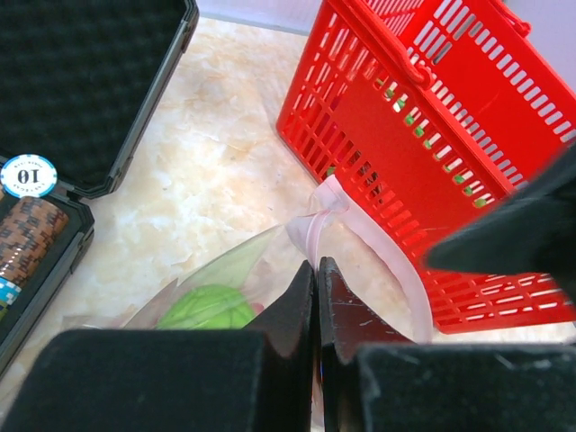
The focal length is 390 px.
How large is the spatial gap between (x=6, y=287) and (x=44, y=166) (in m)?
0.110

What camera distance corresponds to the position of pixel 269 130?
0.567 meters

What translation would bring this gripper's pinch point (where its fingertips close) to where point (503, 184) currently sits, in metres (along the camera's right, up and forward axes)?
(0.182, 0.047, 0.186)

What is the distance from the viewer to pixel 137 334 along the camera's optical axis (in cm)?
3.4

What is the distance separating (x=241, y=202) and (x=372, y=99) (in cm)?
20.1

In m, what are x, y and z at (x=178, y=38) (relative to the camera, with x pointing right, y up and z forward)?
(-0.097, 0.159, 0.356)

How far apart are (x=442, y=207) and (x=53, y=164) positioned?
1.255 feet

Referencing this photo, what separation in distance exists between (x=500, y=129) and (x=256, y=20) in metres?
0.447

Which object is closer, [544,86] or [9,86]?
[9,86]

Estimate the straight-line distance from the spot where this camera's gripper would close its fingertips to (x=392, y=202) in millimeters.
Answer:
335

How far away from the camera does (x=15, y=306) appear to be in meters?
0.309

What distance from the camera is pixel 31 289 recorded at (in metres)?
0.319

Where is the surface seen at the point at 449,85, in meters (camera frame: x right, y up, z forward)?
(0.265, 0.213, 0.614)

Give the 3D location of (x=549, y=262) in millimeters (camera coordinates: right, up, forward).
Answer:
(146, -26, 204)

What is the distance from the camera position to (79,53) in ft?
1.195

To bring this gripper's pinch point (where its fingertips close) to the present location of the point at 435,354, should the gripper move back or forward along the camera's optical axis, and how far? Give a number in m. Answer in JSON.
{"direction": "back", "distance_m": 0.117}

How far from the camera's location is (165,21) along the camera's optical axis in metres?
0.363

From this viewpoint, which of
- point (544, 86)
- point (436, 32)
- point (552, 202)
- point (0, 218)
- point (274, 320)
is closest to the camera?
point (274, 320)

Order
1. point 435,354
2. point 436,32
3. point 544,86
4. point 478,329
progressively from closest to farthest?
point 435,354 → point 478,329 → point 544,86 → point 436,32

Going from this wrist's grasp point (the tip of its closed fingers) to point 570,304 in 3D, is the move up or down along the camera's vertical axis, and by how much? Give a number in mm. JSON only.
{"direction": "down", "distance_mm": 28}

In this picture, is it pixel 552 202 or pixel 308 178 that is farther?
pixel 308 178

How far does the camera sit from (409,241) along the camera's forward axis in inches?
18.67

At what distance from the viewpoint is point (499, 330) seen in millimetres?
572

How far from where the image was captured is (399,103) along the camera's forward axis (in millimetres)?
403

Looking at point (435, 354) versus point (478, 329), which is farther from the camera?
point (478, 329)

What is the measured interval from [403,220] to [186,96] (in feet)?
1.080

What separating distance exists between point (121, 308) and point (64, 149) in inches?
6.15
